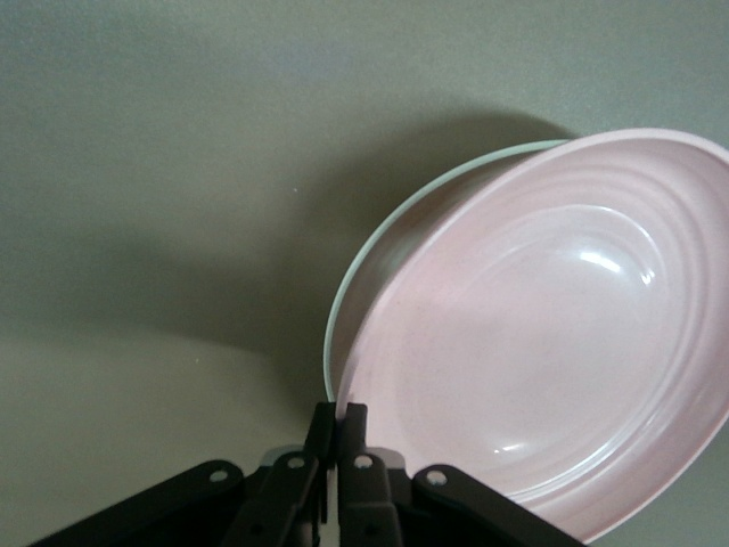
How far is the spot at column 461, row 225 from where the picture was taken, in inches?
Approximately 5.8 in.
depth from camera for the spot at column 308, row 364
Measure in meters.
Estimated at 0.222 m.
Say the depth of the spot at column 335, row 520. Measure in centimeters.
21.6 cm from the camera.
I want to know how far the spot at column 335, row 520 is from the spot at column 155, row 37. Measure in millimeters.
Close to 224 mm.
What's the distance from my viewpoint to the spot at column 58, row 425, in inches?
8.8 in from the camera.
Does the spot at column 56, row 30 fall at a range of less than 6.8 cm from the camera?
no
